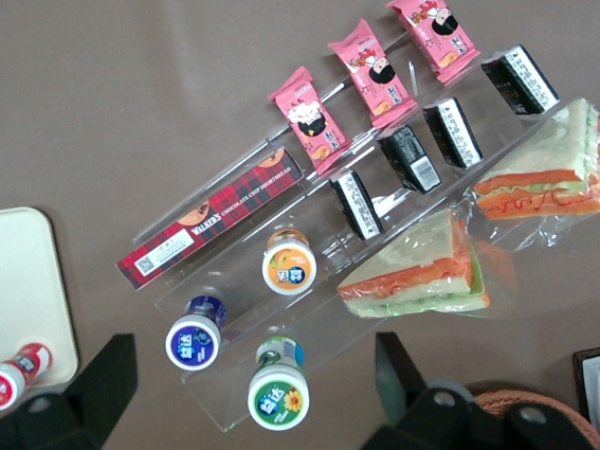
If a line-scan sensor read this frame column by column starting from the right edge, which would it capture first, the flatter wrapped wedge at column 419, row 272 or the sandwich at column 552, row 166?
The sandwich.
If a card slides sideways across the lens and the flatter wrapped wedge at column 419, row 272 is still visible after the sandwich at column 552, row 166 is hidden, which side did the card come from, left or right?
Right.
